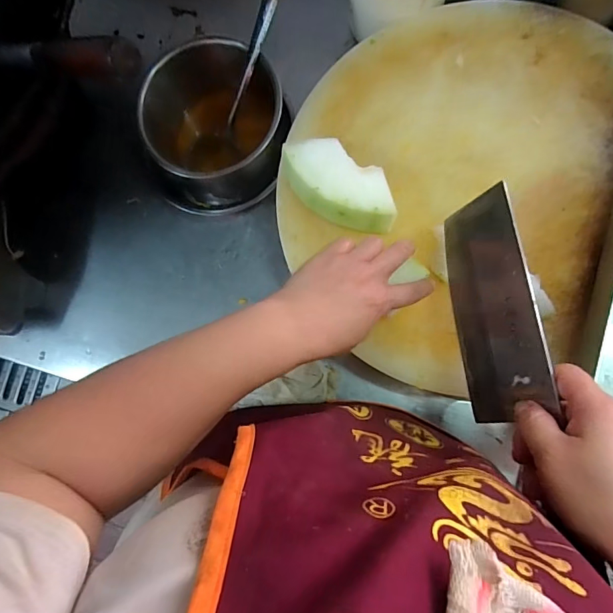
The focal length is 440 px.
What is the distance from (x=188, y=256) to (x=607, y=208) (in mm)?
448

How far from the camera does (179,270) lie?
21.46 inches

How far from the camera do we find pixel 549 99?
0.422 m

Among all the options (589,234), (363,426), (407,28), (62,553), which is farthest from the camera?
(407,28)

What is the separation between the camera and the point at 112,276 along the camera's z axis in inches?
22.23

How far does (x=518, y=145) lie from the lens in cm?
42.5

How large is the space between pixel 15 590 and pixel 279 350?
18.8cm

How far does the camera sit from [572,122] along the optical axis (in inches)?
16.42

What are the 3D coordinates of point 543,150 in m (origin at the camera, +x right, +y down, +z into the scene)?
(0.228, -0.150, 0.420)

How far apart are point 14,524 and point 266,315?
0.183 m

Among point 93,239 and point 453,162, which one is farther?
point 93,239

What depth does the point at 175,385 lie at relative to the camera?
27.2 cm

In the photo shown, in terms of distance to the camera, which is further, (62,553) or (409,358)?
(409,358)

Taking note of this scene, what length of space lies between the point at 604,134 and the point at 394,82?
20.4cm

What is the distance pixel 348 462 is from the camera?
27.0 cm

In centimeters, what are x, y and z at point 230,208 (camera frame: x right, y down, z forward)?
(-9.6, -12.3, 54.8)

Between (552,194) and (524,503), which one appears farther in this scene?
(552,194)

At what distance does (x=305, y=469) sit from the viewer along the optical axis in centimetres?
24.1

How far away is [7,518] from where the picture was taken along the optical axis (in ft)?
0.642

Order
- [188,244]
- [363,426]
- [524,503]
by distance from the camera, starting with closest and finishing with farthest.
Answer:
[524,503] < [363,426] < [188,244]

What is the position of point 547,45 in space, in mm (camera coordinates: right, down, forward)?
(235, -255, 426)

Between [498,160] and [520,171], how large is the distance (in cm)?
2.3

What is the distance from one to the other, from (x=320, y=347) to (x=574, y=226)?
27.8 cm
